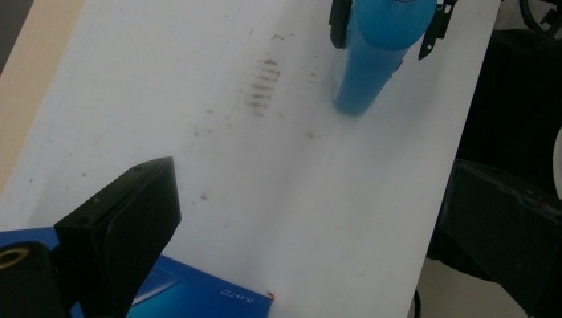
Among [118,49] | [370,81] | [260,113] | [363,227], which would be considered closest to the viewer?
[370,81]

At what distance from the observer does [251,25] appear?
0.356 metres

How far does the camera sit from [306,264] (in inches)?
12.52

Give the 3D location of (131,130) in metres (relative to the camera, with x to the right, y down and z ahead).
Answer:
(-0.182, -0.034, 0.351)

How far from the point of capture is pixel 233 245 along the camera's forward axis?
326 mm

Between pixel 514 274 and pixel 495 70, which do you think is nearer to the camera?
pixel 514 274

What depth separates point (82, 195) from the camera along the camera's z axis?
0.345 meters

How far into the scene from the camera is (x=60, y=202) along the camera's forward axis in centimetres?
34.6

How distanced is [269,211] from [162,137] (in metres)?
0.158

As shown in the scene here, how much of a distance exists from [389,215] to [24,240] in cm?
35.1

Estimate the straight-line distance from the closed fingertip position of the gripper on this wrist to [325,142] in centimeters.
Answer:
22.6

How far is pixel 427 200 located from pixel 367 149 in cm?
8.7

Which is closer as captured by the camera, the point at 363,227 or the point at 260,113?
the point at 363,227

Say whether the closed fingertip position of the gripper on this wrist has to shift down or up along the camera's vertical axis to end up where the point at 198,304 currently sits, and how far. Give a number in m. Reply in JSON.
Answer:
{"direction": "down", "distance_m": 0.124}

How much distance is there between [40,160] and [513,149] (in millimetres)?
639

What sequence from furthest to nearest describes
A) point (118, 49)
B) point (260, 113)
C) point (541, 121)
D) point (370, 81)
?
point (541, 121)
point (118, 49)
point (260, 113)
point (370, 81)

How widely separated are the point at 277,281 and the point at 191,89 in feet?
0.814

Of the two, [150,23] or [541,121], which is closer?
[150,23]

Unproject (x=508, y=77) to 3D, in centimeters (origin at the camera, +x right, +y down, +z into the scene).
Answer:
(33.4, -11.8, 41.5)

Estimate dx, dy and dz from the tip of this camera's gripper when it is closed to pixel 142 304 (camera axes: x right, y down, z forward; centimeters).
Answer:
(-12.3, 11.3, 12.1)

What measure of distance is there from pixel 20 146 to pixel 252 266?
330 millimetres

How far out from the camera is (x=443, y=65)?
0.335 meters

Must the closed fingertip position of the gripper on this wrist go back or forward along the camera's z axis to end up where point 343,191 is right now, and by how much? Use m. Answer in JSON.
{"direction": "forward", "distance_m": 0.212}

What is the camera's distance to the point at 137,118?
1.155 ft

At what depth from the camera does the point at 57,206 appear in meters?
0.346

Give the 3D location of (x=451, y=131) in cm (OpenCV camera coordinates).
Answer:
(19.6, -3.1, 32.5)

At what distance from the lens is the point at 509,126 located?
1.361 ft
